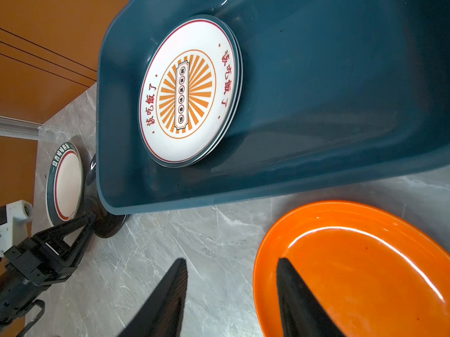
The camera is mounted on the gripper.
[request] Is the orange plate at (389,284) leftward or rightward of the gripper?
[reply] right
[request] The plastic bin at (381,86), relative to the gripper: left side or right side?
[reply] right
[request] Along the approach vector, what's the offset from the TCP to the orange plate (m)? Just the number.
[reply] 0.027
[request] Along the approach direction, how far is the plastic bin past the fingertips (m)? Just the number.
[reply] 0.099
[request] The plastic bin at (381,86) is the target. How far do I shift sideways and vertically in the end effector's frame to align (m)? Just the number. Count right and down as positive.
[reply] 0.121, -0.064
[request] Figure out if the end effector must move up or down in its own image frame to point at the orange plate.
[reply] down
